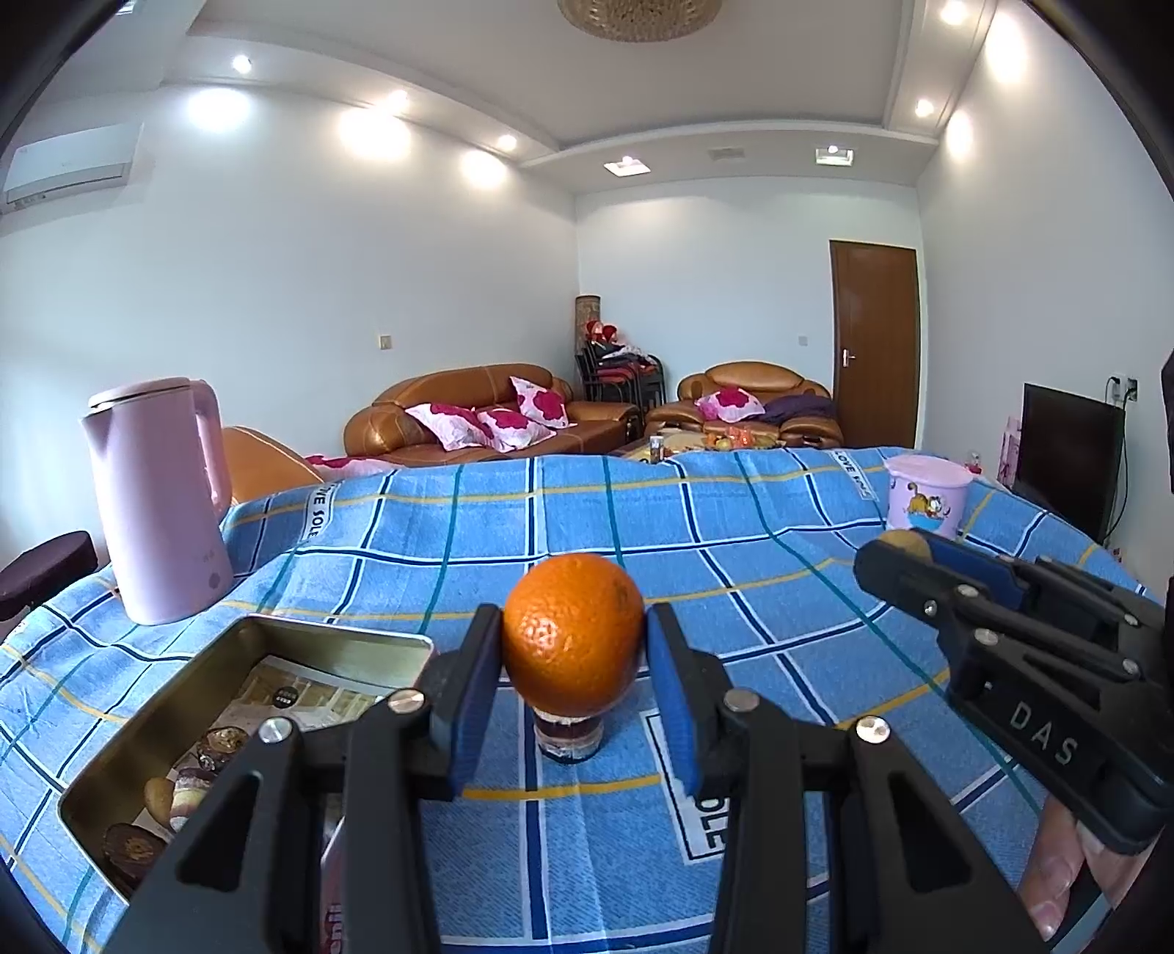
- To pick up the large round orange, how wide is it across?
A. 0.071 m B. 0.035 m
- B
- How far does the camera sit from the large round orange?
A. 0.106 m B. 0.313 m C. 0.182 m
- A
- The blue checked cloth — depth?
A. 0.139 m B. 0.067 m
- A
